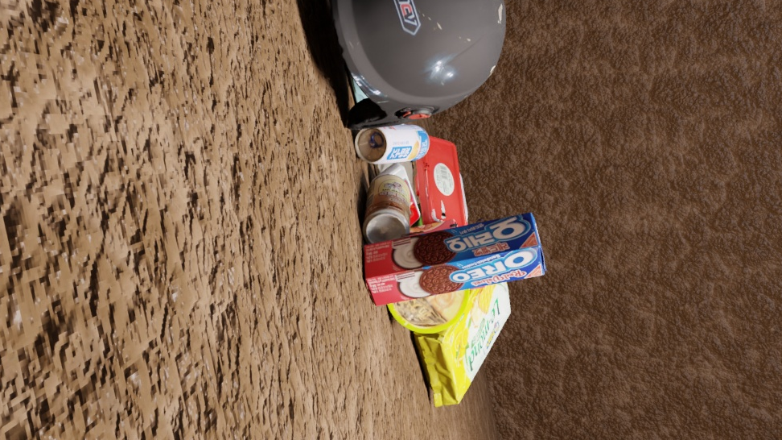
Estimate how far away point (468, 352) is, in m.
1.19
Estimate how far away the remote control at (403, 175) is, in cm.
109.0
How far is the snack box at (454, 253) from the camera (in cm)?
86.7
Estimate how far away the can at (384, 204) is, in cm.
94.7
